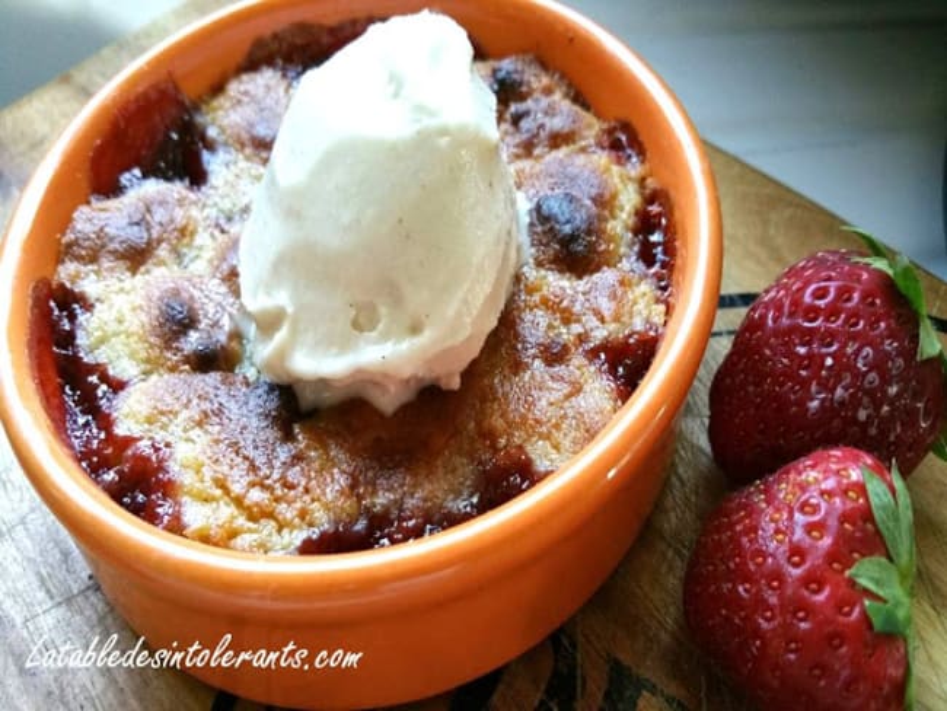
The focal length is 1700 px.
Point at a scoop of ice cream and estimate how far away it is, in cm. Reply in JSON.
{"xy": [382, 222], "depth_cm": 24.0}
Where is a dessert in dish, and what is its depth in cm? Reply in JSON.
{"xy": [343, 455], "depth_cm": 24.7}
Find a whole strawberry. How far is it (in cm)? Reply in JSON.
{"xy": [832, 367], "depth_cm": 24.7}
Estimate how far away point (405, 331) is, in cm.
24.3
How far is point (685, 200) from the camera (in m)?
0.265
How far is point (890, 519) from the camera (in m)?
0.231
